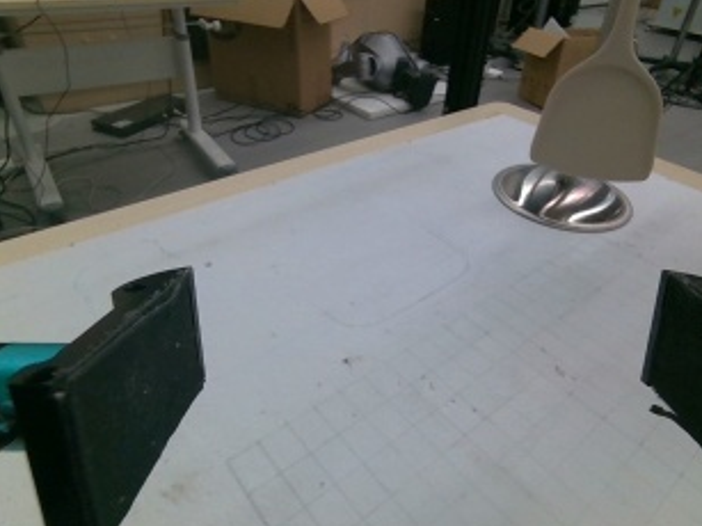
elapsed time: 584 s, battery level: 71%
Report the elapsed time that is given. The elapsed time is 584 s.
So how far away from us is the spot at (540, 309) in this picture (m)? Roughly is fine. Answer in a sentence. Along the camera's viewing axis, the spot at (540, 309) is 0.38 m out.
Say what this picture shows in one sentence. The picture shows a robot gripper's view of a light-coloured table with a spatula and a bowl at its far side, in a cluttered workspace.
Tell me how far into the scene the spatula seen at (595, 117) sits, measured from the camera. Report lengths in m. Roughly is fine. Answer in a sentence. In this image, the depth of the spatula seen at (595, 117) is roughly 0.45 m.
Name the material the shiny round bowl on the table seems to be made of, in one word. Metal
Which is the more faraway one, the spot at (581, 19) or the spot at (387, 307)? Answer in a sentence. Of the spot at (581, 19) and the spot at (387, 307), the one farther from the camera is the spot at (581, 19).
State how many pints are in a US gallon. Eight pints
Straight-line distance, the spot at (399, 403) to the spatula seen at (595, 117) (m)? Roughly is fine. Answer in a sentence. The estimated distance from the spatula seen at (595, 117) to the spot at (399, 403) is 0.33 m.
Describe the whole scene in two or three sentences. A pale tabletop with a faint pencil grid fills most of the view, with dark gripper jaws at the left and right edges. A beige spatula hangs in front of a shiny metal bowl near the far side of the table. Behind it, the floor is cluttered with open boxes, cables and assorted equipment.
